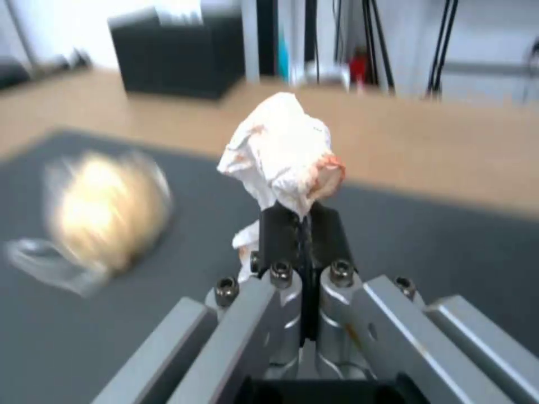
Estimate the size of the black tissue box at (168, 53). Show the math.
Actual size ≈ 22.7 cm
Edge pixels: (115, 50), (243, 58)
Apparent size = sqrt((243 - 115)^2 + (58 - 50)^2) = 128 px
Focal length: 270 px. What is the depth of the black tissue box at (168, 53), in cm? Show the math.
Depth = focal length * actual size / apparent size = 270 * 22.7 / 128 = 47.9 cm
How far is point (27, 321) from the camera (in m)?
0.20
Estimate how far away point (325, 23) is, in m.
1.50
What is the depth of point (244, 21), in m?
0.71
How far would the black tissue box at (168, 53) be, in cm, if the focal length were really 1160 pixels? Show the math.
Depth = focal length * actual size / apparent size = 1160 * 22.7 / 128 = 205.7 cm
